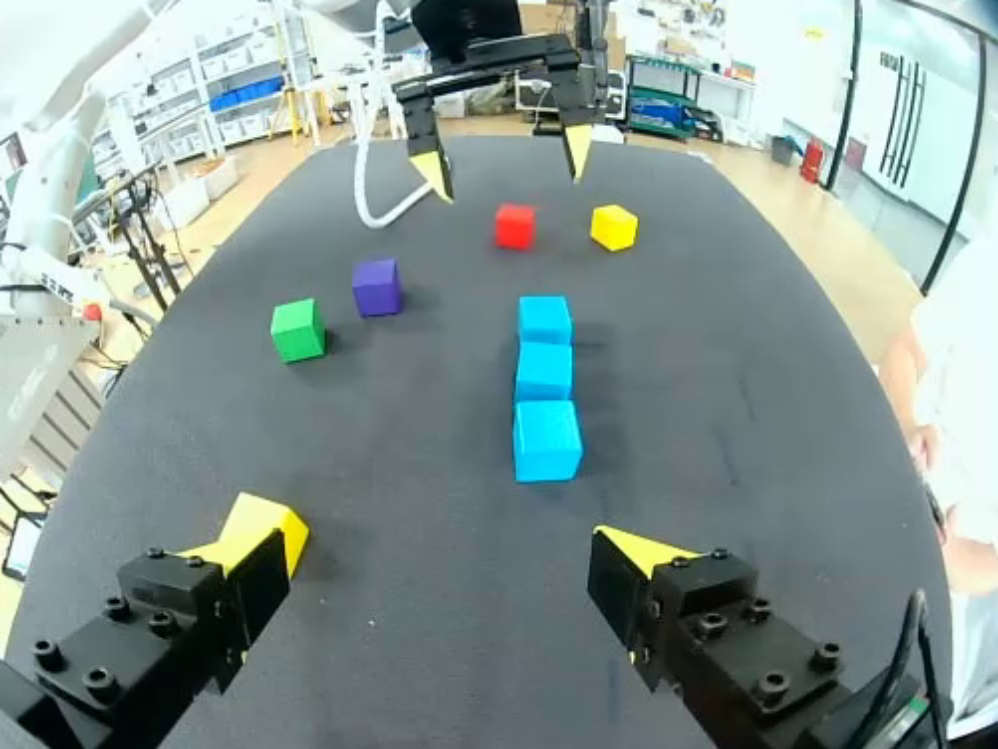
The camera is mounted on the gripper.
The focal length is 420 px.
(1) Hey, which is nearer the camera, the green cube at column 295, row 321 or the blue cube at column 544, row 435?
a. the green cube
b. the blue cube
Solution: b
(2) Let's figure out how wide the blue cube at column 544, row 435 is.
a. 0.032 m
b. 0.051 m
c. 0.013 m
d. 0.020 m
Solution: a
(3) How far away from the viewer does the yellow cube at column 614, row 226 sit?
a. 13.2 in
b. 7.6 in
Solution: a
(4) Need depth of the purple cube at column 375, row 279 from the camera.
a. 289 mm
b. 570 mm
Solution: a
